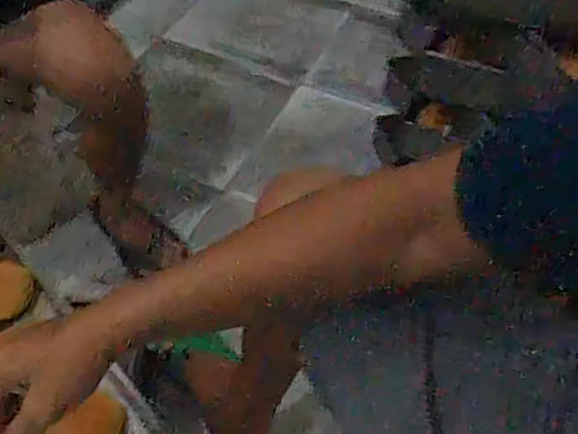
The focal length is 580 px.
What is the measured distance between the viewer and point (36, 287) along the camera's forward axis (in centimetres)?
75.0

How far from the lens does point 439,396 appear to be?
43.9cm

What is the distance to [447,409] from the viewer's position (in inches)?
17.18

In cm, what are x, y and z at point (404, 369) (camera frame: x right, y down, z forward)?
(9.0, 12.0, 45.5)

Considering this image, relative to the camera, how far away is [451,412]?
0.435 m

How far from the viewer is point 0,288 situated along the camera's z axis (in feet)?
2.423

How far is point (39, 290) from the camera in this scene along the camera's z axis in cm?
75.2

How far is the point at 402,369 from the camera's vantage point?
45.6 centimetres

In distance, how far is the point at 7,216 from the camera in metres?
0.786

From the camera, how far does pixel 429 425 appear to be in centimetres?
44.6
